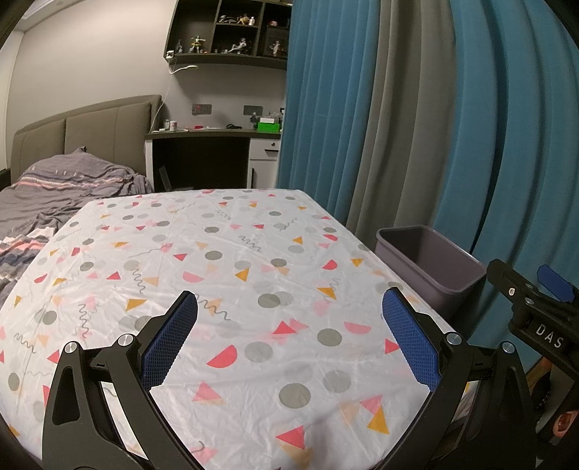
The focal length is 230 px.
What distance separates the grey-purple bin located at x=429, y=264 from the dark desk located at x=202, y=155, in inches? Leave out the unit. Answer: 62.9
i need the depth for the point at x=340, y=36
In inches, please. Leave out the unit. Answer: 26.7
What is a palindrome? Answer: It is a word or phrase that reads the same forwards and backwards, such as "level".
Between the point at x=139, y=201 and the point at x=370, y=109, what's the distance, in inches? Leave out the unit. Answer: 30.7
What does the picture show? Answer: A bedroom with a long table under a patterned white cloth, a plastic bin on it, curtains, a bed and a desk, with black gripper parts in the foreground.
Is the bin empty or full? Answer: It looks empty.
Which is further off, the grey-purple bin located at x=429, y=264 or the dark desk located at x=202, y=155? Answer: dark desk
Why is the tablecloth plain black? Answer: It isn't; it's white with colourful shapes.
